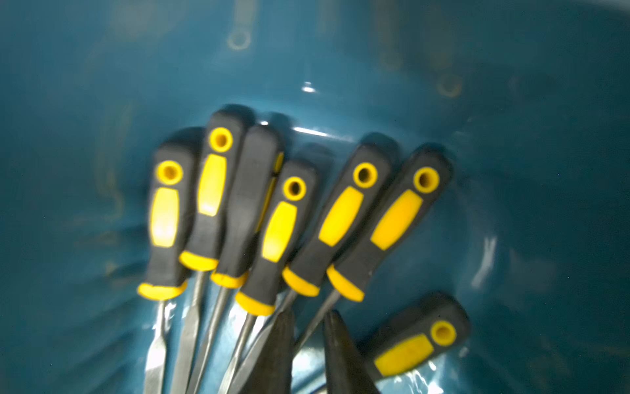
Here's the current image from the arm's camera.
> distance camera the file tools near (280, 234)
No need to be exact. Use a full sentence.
Along the camera's viewing axis, the file tools near (280, 234) is 8 centimeters out.
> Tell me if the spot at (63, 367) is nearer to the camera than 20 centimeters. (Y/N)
Y.
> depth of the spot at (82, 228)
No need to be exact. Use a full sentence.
The spot at (82, 228) sits 8 centimeters from the camera.
